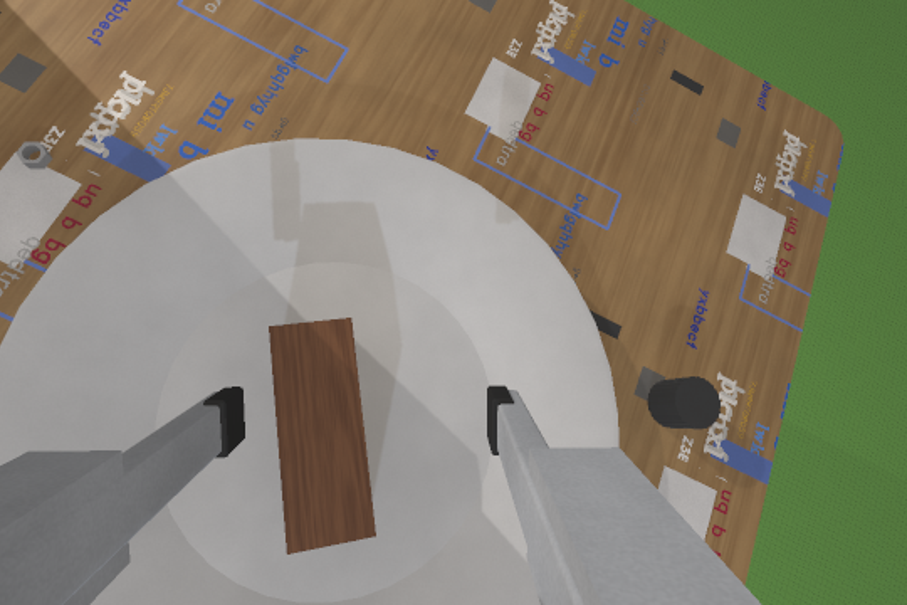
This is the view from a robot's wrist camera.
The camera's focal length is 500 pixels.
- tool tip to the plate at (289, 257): 3.7 inches.
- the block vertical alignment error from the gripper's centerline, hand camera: Down by 0.5 inches.
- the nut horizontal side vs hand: Left.
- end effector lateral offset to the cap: Right by 5.3 inches.
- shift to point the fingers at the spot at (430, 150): Right by 0.8 inches / up by 3.9 inches.
